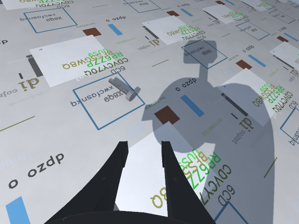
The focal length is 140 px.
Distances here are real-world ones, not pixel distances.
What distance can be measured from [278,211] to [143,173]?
0.616ft

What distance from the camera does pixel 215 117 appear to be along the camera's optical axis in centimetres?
24.6

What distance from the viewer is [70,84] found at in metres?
0.236

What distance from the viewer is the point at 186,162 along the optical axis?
0.197 m

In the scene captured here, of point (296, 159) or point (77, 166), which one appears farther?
point (296, 159)

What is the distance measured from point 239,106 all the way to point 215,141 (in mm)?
103

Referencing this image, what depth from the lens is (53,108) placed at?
0.209 meters

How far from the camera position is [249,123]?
0.251 metres

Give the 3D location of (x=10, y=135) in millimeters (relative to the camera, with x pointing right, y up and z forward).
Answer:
(-184, -31, 180)

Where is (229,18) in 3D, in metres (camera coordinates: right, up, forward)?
(0.282, 0.330, 0.481)

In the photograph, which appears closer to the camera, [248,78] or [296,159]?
[296,159]

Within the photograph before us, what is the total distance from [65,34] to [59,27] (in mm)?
31

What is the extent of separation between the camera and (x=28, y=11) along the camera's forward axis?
32.6cm

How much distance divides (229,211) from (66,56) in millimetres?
370

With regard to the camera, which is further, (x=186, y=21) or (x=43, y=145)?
(x=186, y=21)

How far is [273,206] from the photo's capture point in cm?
18.4

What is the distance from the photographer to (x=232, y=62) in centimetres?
34.6

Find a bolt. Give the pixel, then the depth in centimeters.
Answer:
(129, 94), 22.2 centimeters
